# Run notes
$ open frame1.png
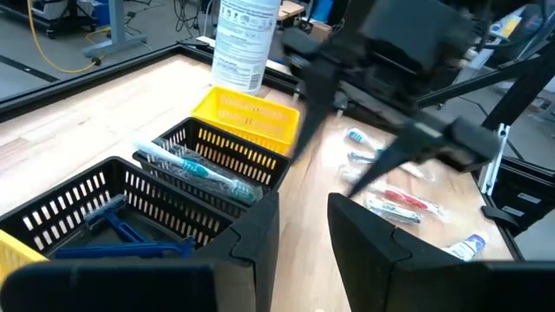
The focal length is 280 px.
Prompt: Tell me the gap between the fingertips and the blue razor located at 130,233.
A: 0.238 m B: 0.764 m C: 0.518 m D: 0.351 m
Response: A

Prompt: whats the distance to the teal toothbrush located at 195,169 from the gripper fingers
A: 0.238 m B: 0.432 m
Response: A

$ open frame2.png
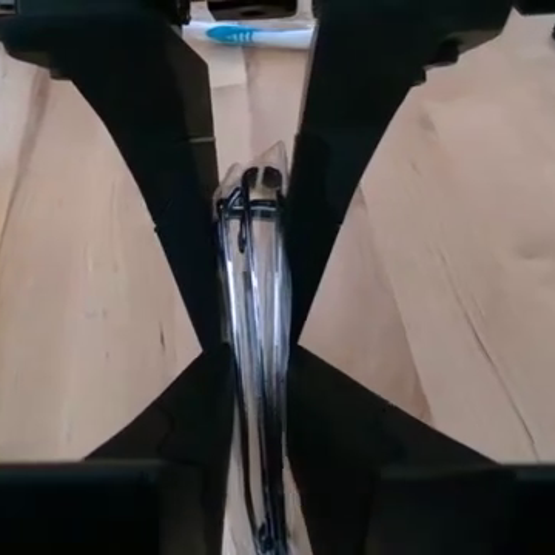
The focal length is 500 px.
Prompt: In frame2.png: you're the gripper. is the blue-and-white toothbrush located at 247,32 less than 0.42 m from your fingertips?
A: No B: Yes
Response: B

